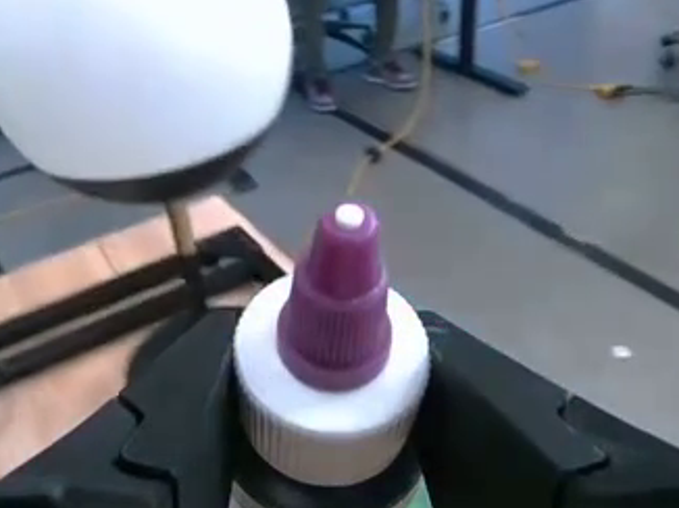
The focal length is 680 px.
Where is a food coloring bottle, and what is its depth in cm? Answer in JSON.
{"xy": [334, 336], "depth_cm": 8.1}
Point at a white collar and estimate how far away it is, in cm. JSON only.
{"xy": [334, 392], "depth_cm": 8.6}
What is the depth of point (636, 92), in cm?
293.7
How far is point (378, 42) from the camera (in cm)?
329.7
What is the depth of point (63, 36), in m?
0.38
